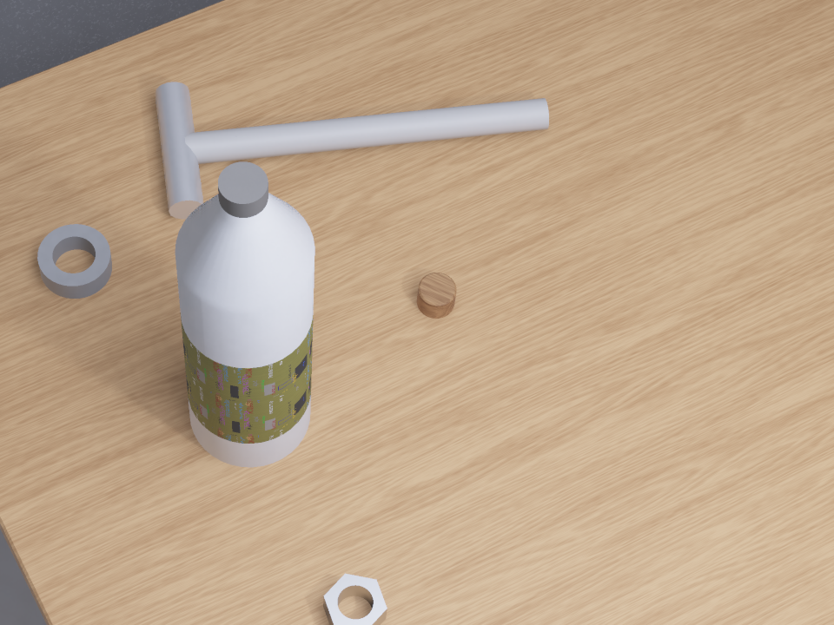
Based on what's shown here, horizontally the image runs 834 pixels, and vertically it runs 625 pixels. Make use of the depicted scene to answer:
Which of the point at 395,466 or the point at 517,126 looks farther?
the point at 517,126

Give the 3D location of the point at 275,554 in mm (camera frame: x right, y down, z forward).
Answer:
(-99, 170, 1442)

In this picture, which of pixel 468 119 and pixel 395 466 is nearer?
pixel 395 466

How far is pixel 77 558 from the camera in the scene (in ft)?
4.698

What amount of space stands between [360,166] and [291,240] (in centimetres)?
34.6

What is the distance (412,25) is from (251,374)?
0.440 metres

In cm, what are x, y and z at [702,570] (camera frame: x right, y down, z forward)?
(20.3, 18.4, 145.5)

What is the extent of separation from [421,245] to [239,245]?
34.6cm

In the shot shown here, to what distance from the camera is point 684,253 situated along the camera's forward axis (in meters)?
1.582

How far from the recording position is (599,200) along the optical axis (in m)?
1.601

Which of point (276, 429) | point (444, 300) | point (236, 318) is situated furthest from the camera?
point (444, 300)

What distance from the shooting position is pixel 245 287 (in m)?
1.261

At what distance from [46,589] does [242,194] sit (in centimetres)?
36.4

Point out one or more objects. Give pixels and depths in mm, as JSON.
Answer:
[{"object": "cylinder", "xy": [436, 295], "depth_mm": 1526}]

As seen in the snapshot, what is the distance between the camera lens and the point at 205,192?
1584mm

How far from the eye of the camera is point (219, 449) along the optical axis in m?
1.458

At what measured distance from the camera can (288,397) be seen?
1.399 metres

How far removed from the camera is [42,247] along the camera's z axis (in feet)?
5.019
